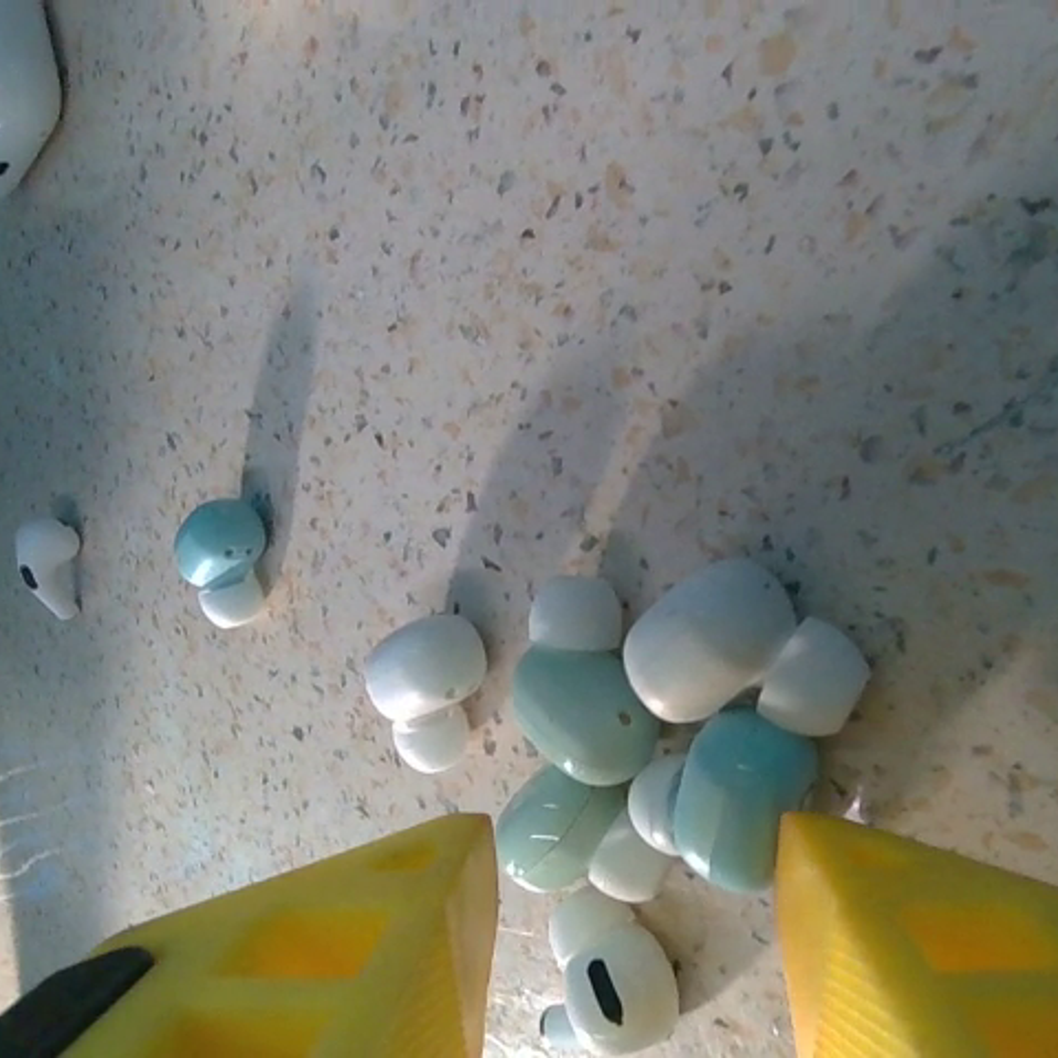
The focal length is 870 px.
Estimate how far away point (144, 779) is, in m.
0.25
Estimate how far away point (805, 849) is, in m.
0.08
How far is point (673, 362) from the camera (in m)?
0.10
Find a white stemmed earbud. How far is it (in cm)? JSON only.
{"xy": [49, 545], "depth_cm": 23.9}
